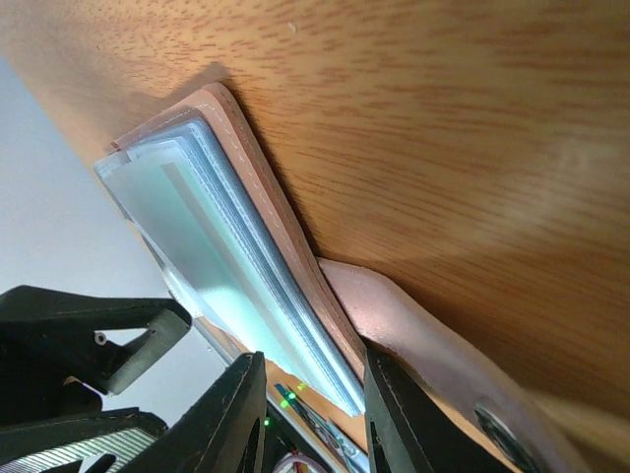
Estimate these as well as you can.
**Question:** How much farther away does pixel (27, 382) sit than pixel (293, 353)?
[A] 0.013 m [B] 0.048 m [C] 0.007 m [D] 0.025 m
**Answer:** B

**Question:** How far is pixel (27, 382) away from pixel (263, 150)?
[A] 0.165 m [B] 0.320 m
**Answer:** A

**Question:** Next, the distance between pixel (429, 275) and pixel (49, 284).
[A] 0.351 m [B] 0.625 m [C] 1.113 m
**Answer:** B

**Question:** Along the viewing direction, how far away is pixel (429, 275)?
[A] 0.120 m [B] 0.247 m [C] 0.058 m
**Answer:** C

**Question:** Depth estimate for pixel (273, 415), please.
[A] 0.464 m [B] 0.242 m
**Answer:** A

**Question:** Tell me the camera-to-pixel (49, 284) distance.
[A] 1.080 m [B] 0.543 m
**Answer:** B

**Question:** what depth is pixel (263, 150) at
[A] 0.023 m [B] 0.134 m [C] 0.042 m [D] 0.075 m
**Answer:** D

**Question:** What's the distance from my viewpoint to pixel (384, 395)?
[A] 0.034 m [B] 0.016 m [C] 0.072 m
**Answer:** C

